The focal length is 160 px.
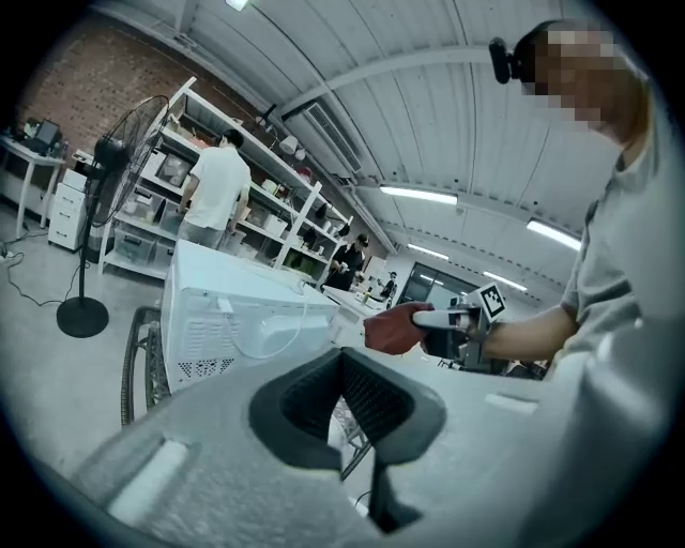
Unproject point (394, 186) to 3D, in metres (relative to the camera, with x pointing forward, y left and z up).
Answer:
(2.251, -0.817, 1.283)

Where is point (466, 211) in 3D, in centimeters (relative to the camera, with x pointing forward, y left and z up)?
(231.9, -218.2, 103.2)

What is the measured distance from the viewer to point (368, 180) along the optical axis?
2933 millimetres

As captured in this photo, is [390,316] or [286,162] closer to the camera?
[390,316]

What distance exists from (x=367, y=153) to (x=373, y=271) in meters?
3.511

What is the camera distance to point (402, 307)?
269mm

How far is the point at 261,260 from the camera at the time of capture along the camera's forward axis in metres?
2.232

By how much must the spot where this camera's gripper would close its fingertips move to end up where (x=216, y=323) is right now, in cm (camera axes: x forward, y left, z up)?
(11.8, 21.9, -3.8)

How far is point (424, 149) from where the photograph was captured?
1.646 meters

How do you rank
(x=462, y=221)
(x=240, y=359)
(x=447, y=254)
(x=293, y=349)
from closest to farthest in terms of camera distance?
1. (x=240, y=359)
2. (x=293, y=349)
3. (x=462, y=221)
4. (x=447, y=254)

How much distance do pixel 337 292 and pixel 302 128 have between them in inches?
91.04

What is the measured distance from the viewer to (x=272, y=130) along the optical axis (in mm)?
1526

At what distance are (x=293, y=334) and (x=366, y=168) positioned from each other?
120.09 inches

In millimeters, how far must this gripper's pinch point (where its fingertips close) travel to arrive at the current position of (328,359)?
24

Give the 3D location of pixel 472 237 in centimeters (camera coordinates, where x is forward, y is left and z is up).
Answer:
(290.1, -284.4, 72.2)

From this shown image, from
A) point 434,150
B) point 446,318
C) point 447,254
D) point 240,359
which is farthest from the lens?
point 447,254

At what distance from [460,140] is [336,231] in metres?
2.243

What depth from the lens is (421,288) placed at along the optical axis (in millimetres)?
5099

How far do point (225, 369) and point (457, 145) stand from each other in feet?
8.175

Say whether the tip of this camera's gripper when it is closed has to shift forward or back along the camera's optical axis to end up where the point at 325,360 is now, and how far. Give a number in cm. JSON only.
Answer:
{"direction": "back", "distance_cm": 2.0}

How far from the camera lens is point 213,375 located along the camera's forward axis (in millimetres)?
246

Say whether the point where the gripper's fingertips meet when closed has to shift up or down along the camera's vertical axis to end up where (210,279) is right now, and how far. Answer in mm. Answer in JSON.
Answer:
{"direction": "up", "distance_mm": 37}

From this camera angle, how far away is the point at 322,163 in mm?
2545

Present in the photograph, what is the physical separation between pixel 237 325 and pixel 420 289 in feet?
18.548

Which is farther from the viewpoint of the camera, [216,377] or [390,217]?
[390,217]

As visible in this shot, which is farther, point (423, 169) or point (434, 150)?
point (423, 169)

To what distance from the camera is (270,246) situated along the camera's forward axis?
2433mm
